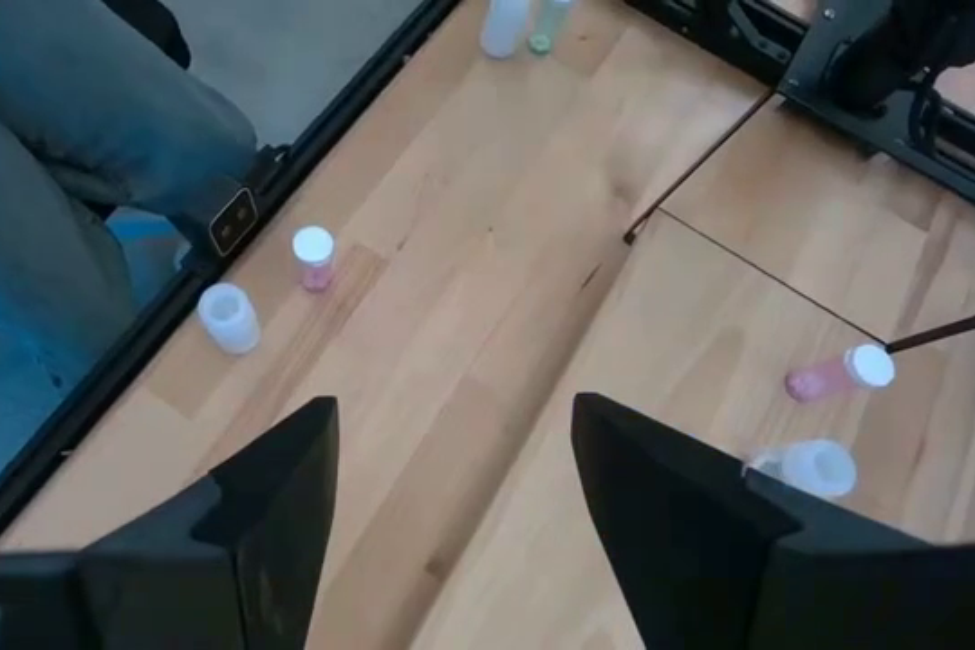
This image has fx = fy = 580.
Q1. What is the distance that the fingertips are from the pink bottle at x=835, y=374? [cm] Number only.
A1. 36.9

